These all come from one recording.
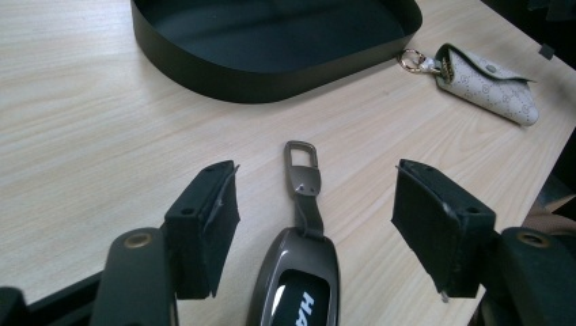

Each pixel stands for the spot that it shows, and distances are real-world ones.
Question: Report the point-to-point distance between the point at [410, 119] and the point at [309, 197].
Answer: I'd say 5.5 inches.

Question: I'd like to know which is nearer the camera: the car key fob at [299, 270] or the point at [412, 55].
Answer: Looks like the car key fob at [299, 270].

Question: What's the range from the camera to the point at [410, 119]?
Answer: 10.0 inches.

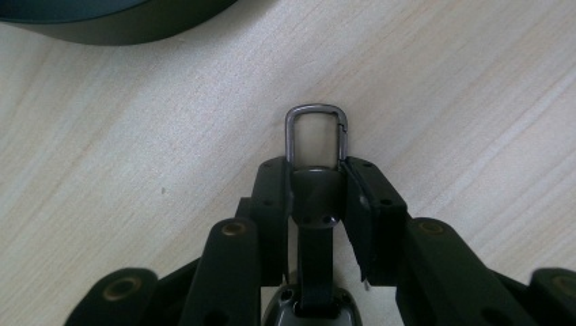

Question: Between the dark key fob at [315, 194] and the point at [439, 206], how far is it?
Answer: It's about 2.2 inches.

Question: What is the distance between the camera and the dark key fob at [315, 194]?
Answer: About 3.4 inches from the camera.

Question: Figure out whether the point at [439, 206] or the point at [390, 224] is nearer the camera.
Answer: That's the point at [390, 224].

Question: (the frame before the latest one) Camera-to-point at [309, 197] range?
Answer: Somewhere near 6.6 inches.

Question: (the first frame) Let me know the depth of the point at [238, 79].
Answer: 7.3 inches.

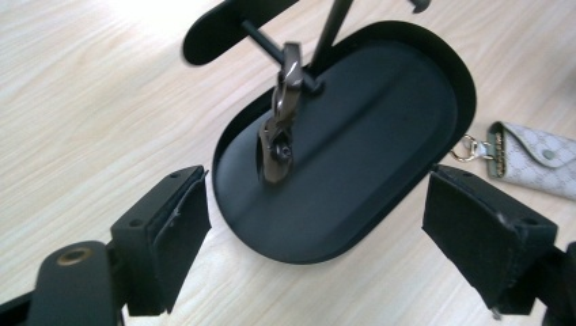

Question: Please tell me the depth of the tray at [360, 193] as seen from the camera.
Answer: The camera is 11.1 inches from the tray at [360, 193].

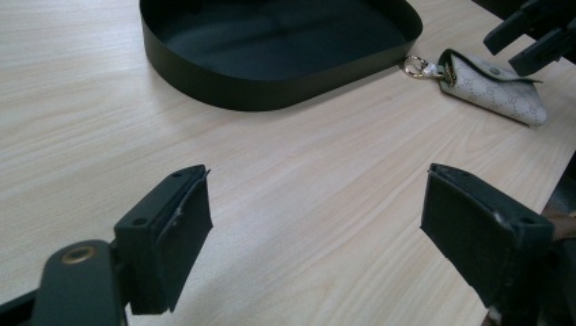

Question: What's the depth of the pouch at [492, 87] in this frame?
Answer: It's roughly 11.2 inches from the lens.

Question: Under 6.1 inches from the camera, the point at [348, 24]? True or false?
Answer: False.

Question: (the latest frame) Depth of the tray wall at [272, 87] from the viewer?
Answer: Around 7.8 inches.

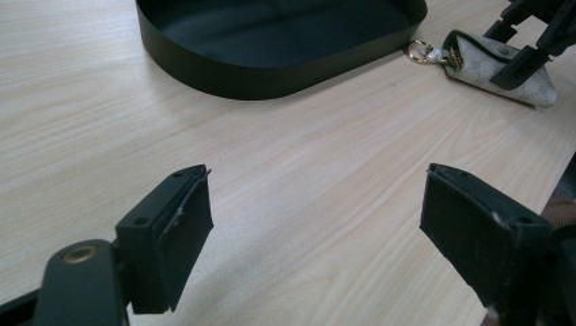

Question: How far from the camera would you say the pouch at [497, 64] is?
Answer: Roughly 10.9 inches from the viewpoint.

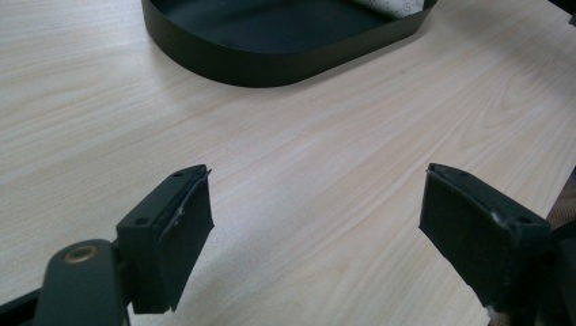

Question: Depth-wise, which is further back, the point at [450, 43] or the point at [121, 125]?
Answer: The point at [450, 43], it's more distant.

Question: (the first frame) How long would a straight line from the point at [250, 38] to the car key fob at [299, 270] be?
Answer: approx 7.6 inches

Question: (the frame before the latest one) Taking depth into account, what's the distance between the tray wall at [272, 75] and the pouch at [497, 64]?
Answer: Just about 9.0 inches.

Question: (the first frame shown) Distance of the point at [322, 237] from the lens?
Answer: Maybe 5.9 inches.

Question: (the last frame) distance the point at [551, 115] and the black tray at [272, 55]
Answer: Roughly 10.7 inches.

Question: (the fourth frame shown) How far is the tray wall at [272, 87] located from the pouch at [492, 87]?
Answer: Looks like 9.0 inches.

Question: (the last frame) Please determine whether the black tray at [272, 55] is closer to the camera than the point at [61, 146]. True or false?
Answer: False.

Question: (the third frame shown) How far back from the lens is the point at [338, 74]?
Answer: Maybe 12.4 inches.

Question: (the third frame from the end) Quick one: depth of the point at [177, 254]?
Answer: 2.9 inches or so.

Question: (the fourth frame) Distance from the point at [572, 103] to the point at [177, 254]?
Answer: It comes to 19.3 inches.

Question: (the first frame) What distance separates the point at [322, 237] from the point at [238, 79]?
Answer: Estimated: 4.3 inches.

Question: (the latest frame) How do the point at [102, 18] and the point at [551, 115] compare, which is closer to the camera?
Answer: The point at [102, 18] is nearer.

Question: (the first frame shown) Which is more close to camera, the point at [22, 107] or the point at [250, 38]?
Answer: Closer: the point at [22, 107]

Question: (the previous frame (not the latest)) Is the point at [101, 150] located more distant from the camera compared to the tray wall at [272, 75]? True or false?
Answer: False.

